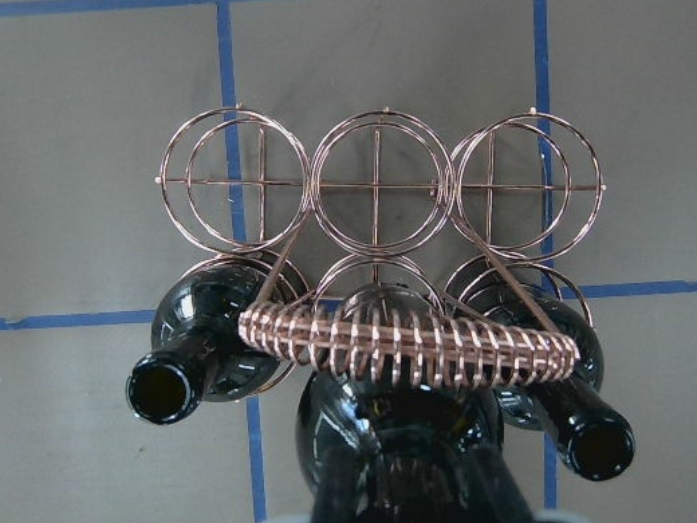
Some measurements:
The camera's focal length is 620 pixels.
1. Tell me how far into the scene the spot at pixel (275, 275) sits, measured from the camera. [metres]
0.307 m.
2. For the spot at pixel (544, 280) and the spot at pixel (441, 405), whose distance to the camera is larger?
It would be the spot at pixel (544, 280).
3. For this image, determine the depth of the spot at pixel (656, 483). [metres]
Roughly 0.499 m from the viewpoint.
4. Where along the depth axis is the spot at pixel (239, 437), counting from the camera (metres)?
It's roughly 0.504 m from the lens.
